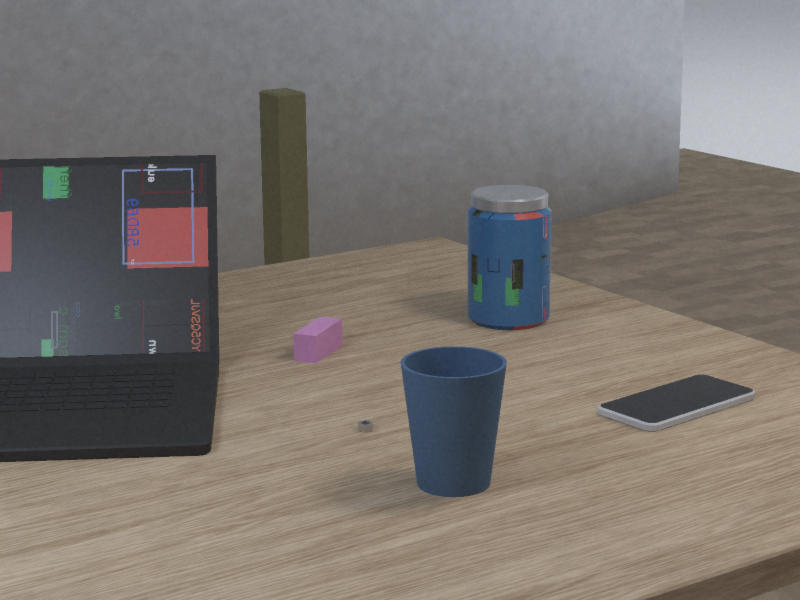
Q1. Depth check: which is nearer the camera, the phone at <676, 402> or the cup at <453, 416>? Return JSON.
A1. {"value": "cup"}

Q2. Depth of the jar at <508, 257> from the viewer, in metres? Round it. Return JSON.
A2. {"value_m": 1.8}

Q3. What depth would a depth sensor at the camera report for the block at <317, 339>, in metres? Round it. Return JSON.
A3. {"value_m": 1.7}

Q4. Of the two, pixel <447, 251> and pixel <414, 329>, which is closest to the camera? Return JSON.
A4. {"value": "pixel <414, 329>"}

